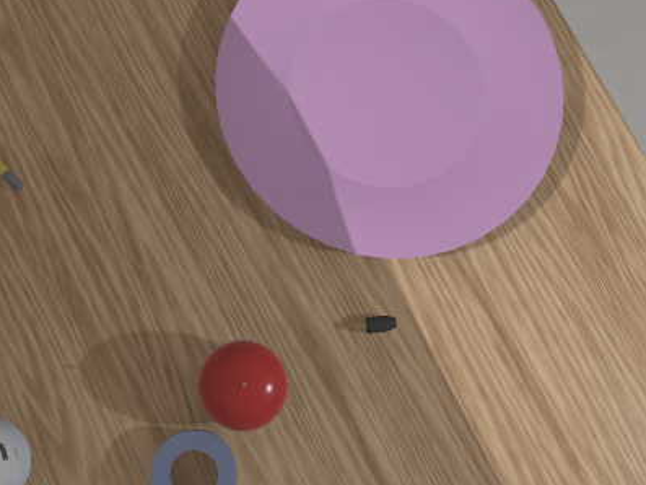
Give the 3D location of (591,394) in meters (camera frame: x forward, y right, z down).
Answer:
(0.643, 0.190, 0.108)

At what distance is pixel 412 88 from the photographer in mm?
663

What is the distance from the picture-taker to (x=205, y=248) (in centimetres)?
62.8

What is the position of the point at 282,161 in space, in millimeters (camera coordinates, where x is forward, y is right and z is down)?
(634, -29, -58)

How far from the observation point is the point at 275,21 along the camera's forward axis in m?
0.652

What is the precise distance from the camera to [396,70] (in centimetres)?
66.4

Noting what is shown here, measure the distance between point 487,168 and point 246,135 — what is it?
17.7 cm

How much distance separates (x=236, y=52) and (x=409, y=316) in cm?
22.8

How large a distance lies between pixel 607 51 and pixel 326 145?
1209 mm

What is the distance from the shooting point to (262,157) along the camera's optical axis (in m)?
0.631

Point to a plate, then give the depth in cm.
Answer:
[389, 90], 66.1 cm

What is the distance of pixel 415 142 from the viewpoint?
2.152 feet

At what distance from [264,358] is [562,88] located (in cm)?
30.0

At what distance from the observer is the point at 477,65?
0.672 meters

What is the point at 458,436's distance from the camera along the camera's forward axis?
626 mm
